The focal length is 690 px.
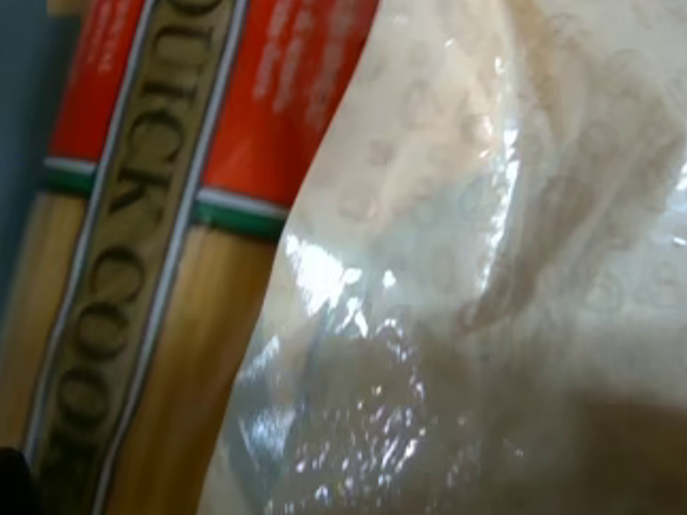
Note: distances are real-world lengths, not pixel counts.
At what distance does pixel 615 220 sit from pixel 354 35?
45 mm

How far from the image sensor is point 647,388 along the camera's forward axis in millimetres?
91

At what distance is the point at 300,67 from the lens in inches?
3.69

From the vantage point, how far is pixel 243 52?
0.093 meters

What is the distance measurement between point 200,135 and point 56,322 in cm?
3.2

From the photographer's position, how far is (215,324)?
0.092 meters

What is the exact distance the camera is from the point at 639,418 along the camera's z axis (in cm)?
9.1

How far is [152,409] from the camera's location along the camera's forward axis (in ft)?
0.295

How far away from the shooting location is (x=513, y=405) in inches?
3.63

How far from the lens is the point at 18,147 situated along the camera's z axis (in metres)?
0.130

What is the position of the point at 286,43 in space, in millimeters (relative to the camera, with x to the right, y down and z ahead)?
(-8, -29, 94)

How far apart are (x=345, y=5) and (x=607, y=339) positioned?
0.191ft

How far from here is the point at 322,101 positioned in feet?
0.309

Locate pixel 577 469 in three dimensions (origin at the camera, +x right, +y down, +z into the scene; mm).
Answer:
(32, 28, 91)

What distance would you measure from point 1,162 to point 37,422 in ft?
0.189

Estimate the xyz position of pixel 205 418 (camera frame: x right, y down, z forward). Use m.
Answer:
(-0.018, 0.021, 0.091)

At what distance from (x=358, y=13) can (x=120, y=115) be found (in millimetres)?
35

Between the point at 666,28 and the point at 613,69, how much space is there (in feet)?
0.046
